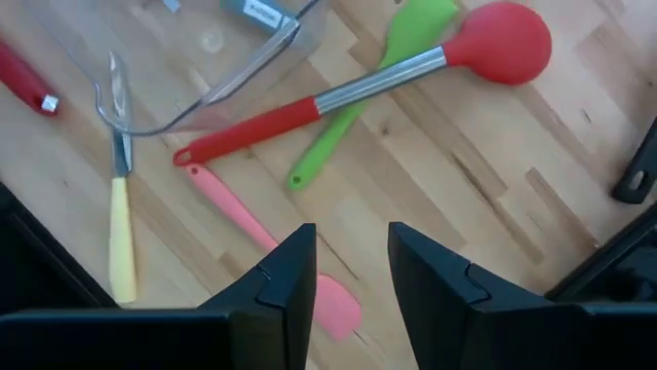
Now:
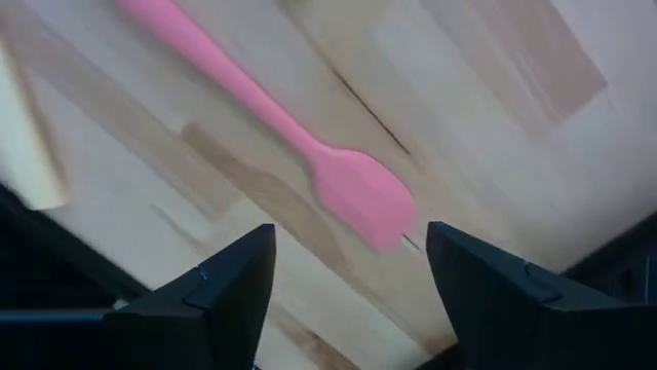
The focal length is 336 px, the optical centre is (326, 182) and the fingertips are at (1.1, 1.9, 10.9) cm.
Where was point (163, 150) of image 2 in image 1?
[205, 268]
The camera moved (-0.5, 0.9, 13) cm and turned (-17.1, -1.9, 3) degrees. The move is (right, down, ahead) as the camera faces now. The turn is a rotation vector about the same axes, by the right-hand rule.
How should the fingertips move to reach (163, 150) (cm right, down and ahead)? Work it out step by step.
In image 1: (205, 268)
Lens distortion: small
Corrected for the turn = (205, 268) rotated by (17.1, 1.9, -3) degrees = (223, 171)
Shift in x = 223 - 163 = 60 px
Pixels from centre = 223 - 326 = -103 px
Depth = (focal length * move right - pixels from centre * move ahead) / shift = (336 * (-0.5) - (-103) * 13) / 60 = (-168 - (-1339)) / 60 = 1171 / 60 = 19.5 cm
Right of the camera = (x - centre x) * depth / focal length = (163 - 326) * 19.5 / 336 = -9.5 cm
Down from the camera = (y - centre y) * depth / focal length = (150 - 182) * 19.5 / 336 = -1.9 cm
From the fingertips = (right, down, depth) - fingertips = (-9.5, -1.9, 19.5) - (1.1, 1.9, 10.9) = (-10.6, -3.8, 8.6) cm
Would closing now pinch that exact spot? no
